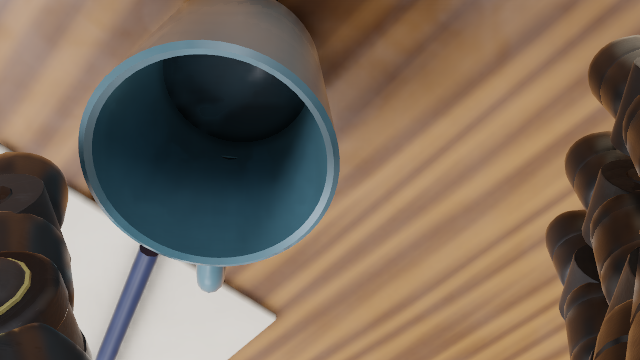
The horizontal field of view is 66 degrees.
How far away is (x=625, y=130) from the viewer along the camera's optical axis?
115 millimetres

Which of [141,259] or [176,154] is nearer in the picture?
[176,154]

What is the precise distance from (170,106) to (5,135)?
0.091 metres

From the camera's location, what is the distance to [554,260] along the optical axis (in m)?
0.167

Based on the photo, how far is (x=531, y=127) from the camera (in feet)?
0.864

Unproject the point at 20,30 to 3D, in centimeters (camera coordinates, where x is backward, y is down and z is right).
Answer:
(-22.5, -6.8, -13.6)

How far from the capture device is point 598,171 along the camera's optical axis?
5.61 inches

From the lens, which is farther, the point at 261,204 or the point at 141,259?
the point at 141,259

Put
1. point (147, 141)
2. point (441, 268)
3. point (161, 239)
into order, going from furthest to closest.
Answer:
point (441, 268) > point (147, 141) > point (161, 239)

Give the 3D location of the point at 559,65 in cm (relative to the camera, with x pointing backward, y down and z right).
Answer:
(-24.6, -5.7, 11.9)

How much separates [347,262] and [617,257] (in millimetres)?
202

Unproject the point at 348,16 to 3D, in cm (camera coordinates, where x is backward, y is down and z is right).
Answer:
(-22.9, -7.6, 1.3)

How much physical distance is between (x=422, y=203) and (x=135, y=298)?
176 mm

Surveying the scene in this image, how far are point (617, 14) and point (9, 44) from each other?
0.934ft

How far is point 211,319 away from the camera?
316mm

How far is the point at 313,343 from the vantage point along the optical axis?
34.1 cm

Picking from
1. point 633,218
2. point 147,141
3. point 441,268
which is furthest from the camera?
point 441,268

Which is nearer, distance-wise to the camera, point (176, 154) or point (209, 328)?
point (176, 154)

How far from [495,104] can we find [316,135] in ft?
0.361

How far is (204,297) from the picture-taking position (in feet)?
1.004

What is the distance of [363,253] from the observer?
30.2cm

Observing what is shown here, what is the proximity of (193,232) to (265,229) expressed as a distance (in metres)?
0.027

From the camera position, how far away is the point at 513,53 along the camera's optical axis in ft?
0.794
